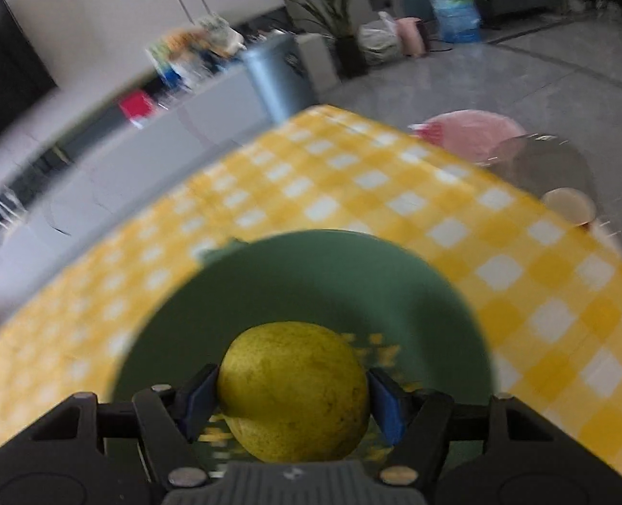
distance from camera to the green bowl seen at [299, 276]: 21.9 centimetres
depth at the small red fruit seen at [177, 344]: small red fruit not found
